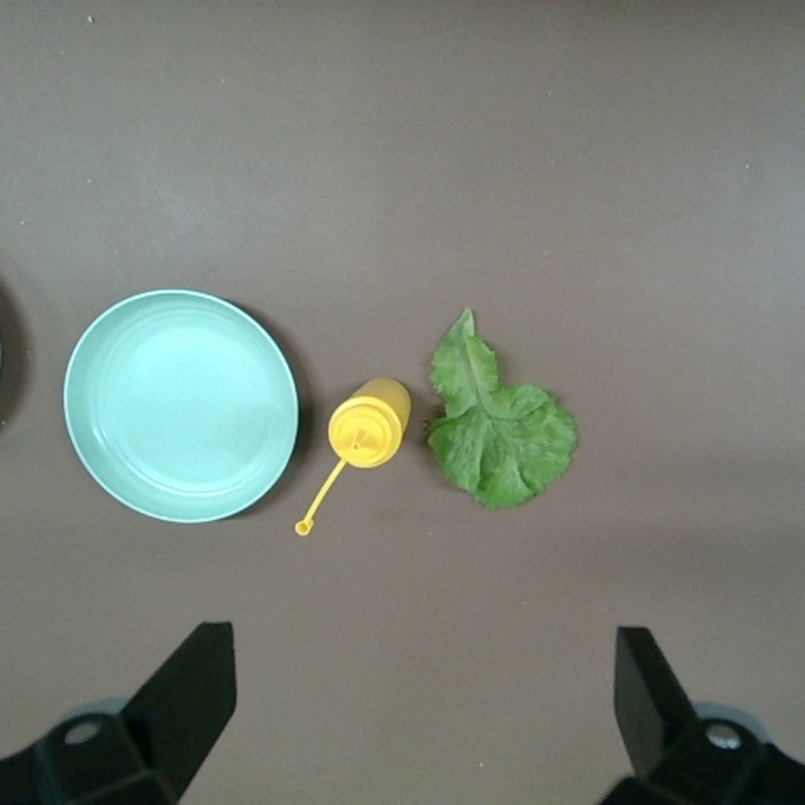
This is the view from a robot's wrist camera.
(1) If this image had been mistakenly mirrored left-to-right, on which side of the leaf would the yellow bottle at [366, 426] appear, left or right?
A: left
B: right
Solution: B: right
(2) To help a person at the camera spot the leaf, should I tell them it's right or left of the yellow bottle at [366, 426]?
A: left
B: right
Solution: B: right
